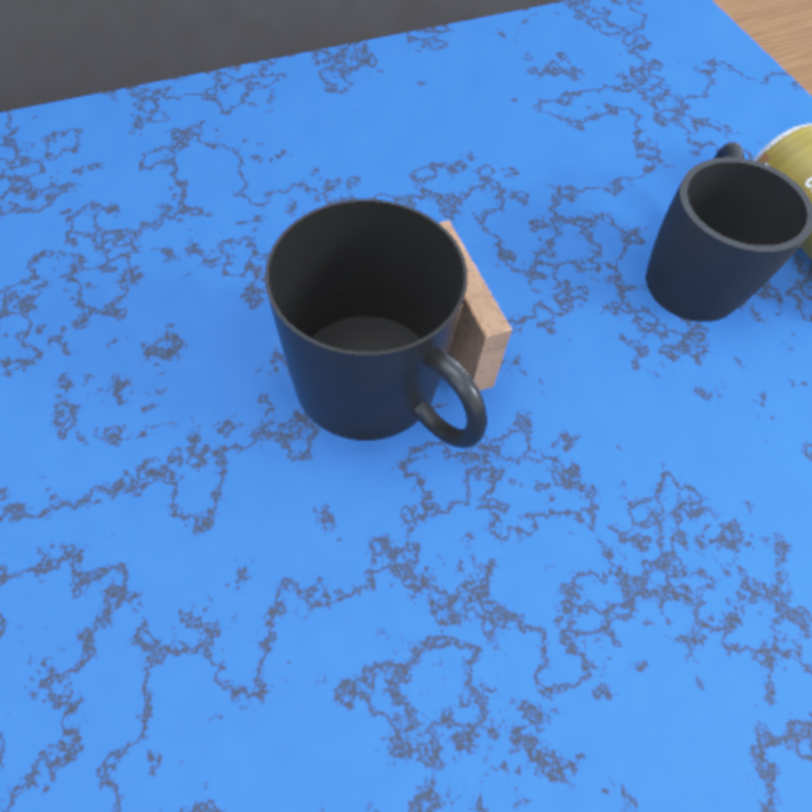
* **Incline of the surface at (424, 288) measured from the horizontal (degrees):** 86
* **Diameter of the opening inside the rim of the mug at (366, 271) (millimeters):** 92
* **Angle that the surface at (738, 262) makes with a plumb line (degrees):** 1
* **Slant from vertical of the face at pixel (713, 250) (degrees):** 0
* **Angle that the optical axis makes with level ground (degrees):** 60
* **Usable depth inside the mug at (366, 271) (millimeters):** 87
